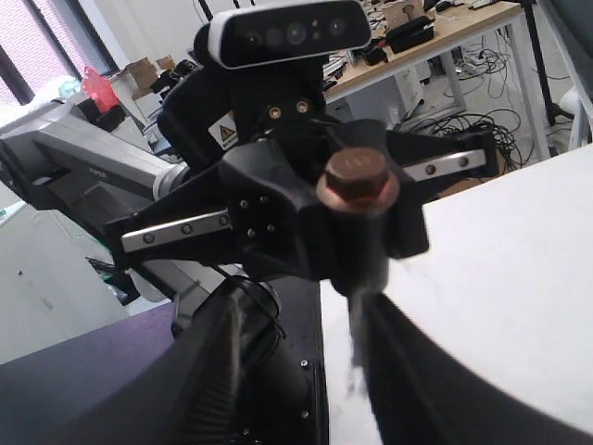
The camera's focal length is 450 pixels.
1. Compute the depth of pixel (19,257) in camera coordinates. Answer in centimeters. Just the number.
197
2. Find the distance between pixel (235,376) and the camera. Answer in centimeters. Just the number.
11
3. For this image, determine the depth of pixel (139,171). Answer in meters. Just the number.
0.42
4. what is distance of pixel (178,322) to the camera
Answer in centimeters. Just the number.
44
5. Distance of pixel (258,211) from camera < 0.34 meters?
Yes.
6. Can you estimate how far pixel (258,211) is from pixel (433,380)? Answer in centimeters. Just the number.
11
